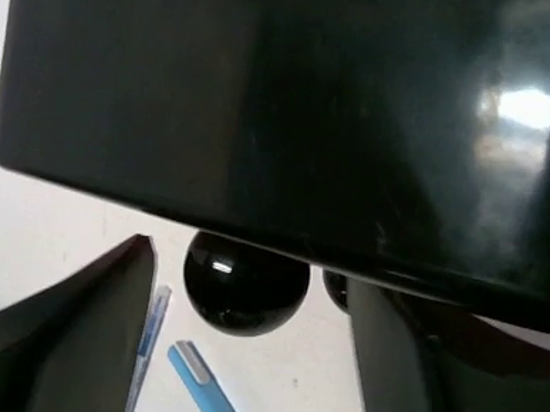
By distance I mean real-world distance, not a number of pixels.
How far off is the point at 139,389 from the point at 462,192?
0.380 meters

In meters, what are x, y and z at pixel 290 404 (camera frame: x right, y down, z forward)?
(0.009, 0.111, 0.315)

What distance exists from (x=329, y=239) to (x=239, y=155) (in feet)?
0.070

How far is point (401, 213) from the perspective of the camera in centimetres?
7.2

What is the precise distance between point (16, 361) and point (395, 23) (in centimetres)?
6.5

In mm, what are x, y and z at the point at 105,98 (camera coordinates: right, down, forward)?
(-36, -23, 117)

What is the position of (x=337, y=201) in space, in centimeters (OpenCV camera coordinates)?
(0.9, -0.1, 7.8)

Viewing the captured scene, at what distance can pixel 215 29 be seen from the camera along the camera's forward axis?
0.312 ft

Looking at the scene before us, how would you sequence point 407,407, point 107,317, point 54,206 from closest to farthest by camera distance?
point 407,407 < point 107,317 < point 54,206

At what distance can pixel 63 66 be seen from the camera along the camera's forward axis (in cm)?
13.0

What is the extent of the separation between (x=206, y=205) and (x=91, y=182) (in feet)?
0.121

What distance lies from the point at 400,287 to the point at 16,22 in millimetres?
130

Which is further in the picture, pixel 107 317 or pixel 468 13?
pixel 107 317

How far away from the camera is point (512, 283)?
0.064 m

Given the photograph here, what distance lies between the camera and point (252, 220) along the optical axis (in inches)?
3.49

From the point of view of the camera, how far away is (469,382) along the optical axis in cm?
6.1

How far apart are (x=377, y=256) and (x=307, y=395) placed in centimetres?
25.2

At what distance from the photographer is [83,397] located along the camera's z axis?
95mm

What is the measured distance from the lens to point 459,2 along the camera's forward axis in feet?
0.219

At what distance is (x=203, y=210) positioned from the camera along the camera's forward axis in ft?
0.318

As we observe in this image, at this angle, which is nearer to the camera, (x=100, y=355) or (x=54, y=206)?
(x=100, y=355)

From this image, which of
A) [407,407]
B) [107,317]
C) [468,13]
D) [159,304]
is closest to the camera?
[468,13]
